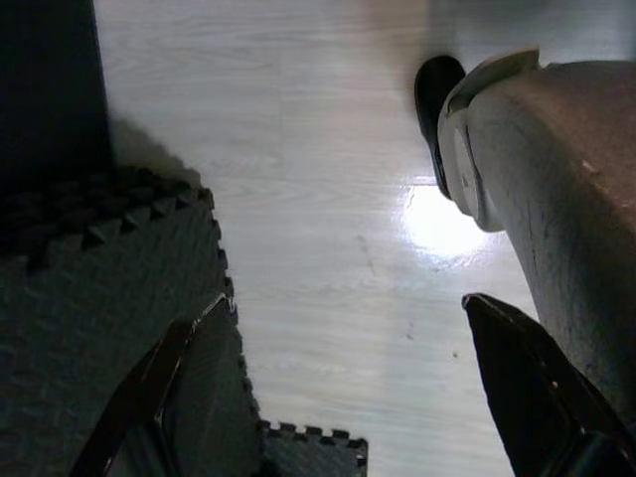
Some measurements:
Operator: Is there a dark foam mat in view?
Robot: Yep.
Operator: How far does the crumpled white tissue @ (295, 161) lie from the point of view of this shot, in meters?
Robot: I can't see the crumpled white tissue here.
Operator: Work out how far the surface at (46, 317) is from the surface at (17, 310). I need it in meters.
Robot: 0.027 metres.
